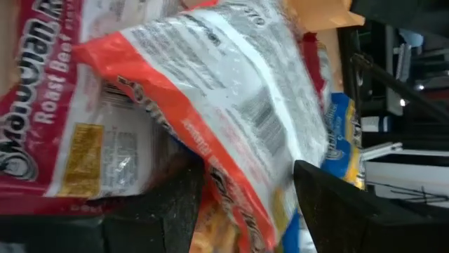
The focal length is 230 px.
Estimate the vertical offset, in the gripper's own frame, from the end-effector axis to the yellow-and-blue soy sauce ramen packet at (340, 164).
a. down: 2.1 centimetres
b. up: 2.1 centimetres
a
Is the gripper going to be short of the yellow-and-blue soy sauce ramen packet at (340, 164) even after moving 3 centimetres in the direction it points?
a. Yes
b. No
a
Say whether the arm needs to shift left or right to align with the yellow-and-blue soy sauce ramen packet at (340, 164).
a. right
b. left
a
